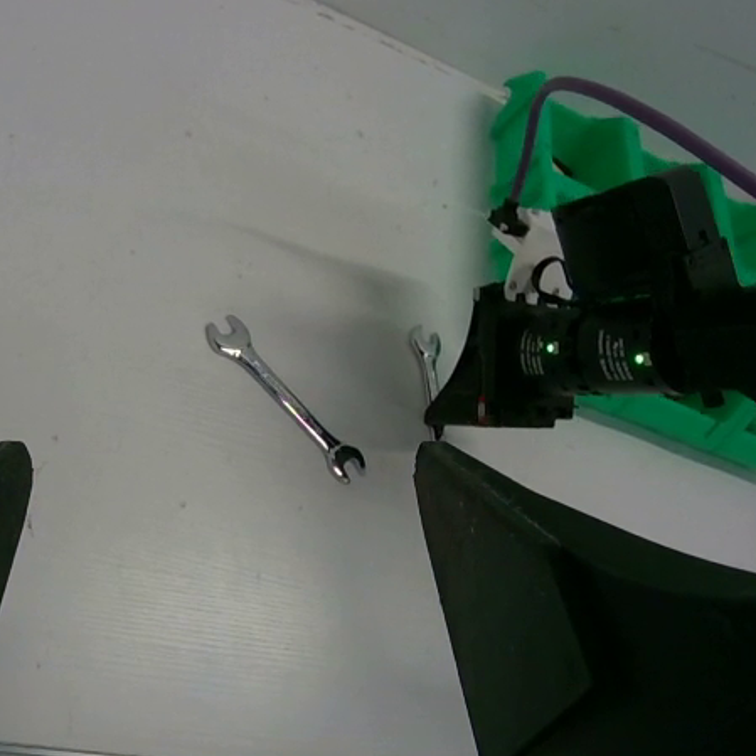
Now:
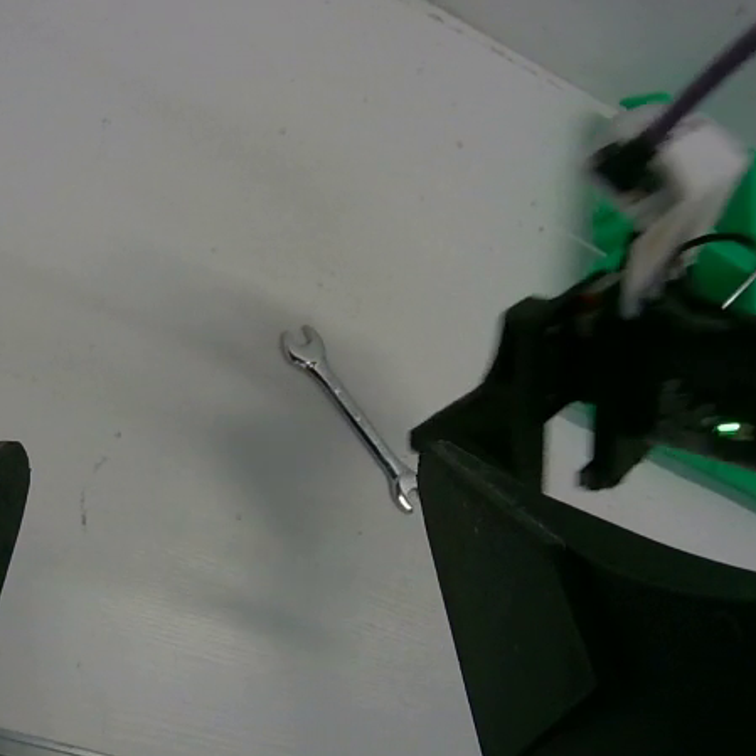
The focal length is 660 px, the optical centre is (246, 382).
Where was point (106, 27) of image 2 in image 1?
[4, 45]
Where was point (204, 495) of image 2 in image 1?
[146, 488]
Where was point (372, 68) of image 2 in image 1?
[270, 67]
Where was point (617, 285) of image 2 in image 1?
moved
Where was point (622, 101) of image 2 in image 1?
[506, 83]
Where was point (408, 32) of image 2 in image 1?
[300, 31]
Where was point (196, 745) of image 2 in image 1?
[162, 728]
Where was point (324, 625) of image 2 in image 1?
[275, 599]
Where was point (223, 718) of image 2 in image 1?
[186, 699]
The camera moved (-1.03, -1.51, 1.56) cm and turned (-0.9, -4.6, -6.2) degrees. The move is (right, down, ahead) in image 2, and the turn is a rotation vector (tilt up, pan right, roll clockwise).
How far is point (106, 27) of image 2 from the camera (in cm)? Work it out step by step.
Match in image 1: (4, 45)
Lens distortion: small
With the camera's turn undone = (4, 45) rotated by (0.9, 4.6, 6.2) degrees = (98, 19)
Disparity in x = 98 - 106 = -8 px, too small to triangulate
Depth by eye ≈ 49.9 cm
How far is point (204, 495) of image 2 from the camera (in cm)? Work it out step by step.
Match in image 1: (146, 488)
Lens distortion: small
With the camera's turn undone = (146, 488) rotated by (0.9, 4.6, 6.2) degrees = (190, 468)
Disparity in y = 468 - 495 = -27 px
Pixels from centre = 468 - 382 = 86 px
Depth = (focal length · move down - pixels from centre · move ahead) / disparity = (660 · (-1.51) - 86 · 1.56) / (-27) = (-996.6 - 134.16) / (-27) = -1130.76 / (-27) = 41.9 cm
